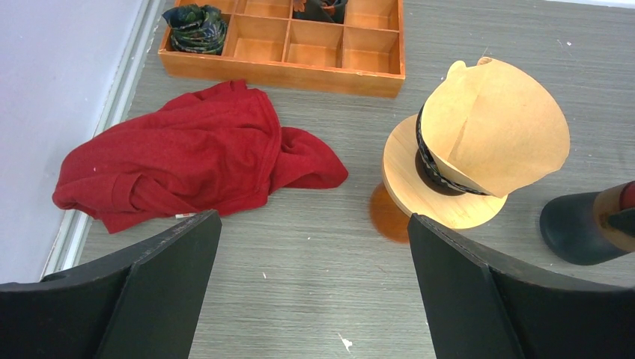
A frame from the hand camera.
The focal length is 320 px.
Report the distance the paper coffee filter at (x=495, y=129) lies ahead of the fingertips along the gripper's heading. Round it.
I'd say 12 cm.
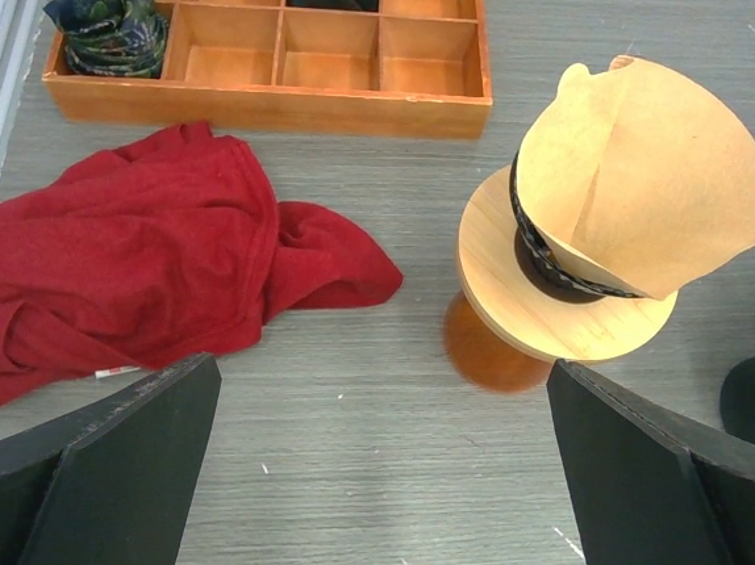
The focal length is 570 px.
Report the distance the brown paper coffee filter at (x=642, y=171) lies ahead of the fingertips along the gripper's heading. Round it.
I'd say 14 cm.
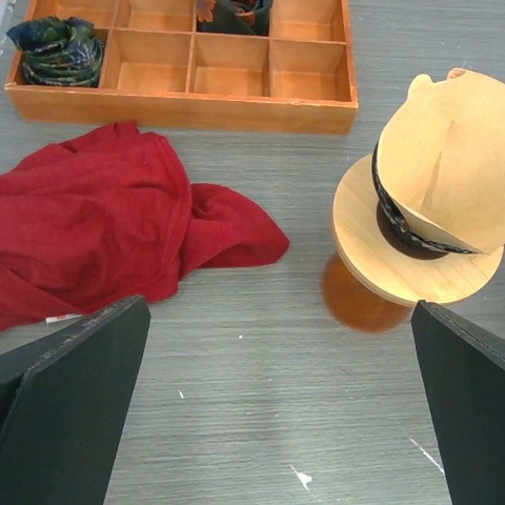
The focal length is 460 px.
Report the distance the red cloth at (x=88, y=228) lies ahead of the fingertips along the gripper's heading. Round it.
I'd say 18 cm.
